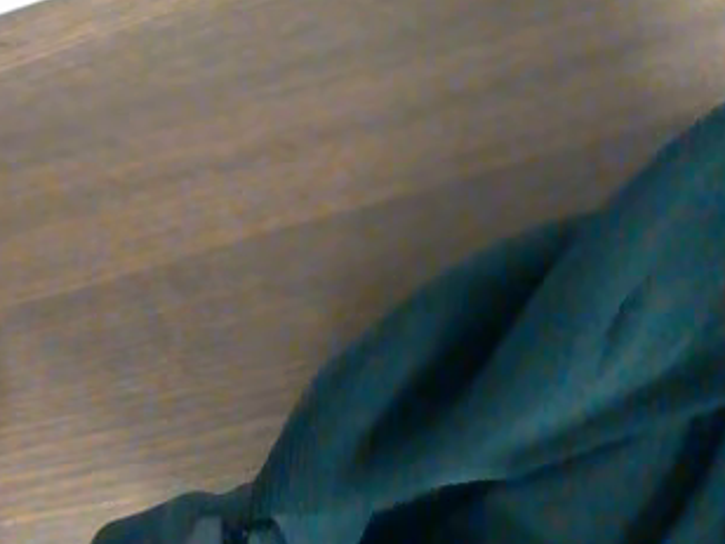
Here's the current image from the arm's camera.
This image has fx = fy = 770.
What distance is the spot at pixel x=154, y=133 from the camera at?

36.2 centimeters

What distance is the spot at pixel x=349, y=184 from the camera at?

36.3 centimeters

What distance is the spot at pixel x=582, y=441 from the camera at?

32.6 centimeters

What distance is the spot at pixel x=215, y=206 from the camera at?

35.9 centimeters

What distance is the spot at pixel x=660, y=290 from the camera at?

32.5 centimeters

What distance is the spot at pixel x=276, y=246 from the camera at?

35.7 centimeters

